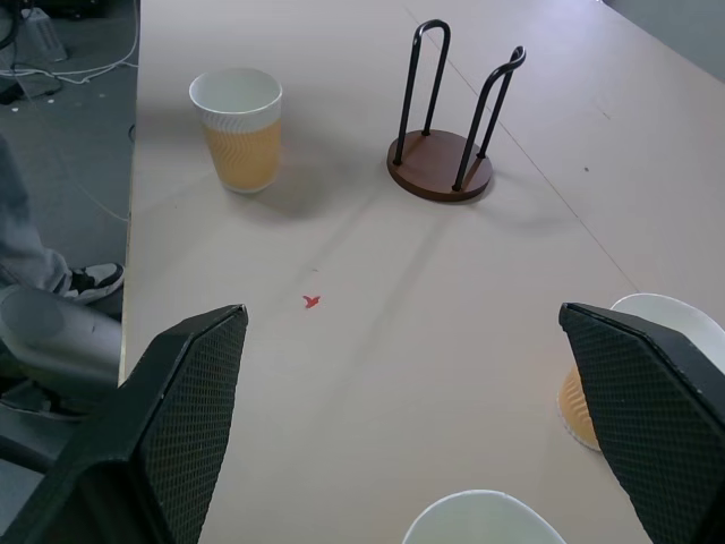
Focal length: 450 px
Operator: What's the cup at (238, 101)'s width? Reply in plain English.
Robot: About 0.061 metres.
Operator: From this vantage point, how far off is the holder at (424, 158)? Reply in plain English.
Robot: The camera is 0.443 metres from the holder at (424, 158).
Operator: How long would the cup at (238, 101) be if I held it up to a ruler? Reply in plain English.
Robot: Somewhere around 0.101 metres.
